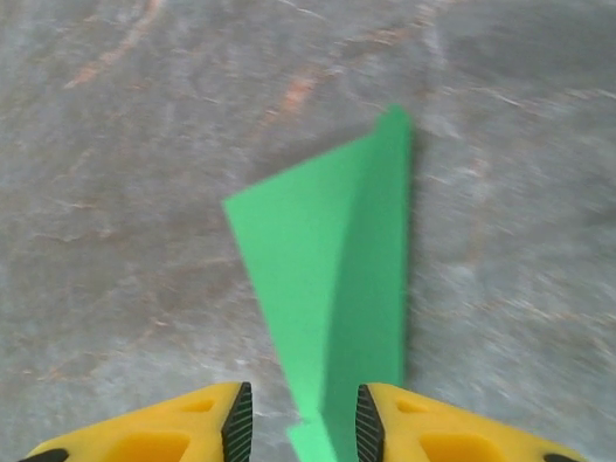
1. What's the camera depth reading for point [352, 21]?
18.4 centimeters
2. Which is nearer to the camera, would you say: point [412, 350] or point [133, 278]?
point [412, 350]
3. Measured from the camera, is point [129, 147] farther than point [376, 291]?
yes
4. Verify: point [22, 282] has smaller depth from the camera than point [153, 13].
no
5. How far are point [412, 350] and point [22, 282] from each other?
30.7 centimeters
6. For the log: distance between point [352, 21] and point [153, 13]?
12.6 centimeters
